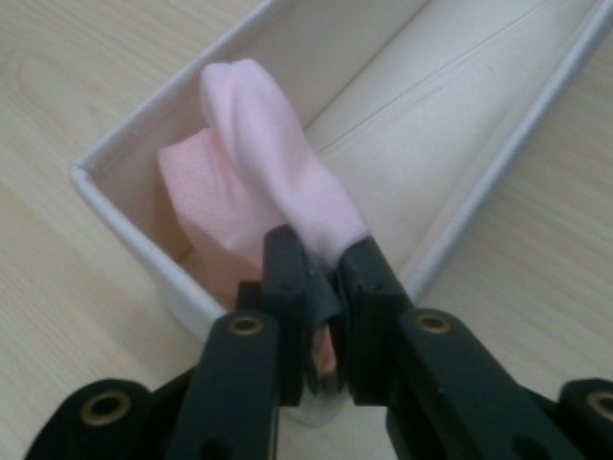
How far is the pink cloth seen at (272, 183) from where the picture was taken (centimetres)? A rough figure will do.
10 cm.
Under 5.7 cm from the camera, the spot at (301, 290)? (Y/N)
N.
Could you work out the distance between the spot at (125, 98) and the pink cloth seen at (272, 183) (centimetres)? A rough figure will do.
21 cm.
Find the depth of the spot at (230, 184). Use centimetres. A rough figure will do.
12 cm.
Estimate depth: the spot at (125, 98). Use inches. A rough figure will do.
10 in.
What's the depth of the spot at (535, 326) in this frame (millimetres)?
213 mm.
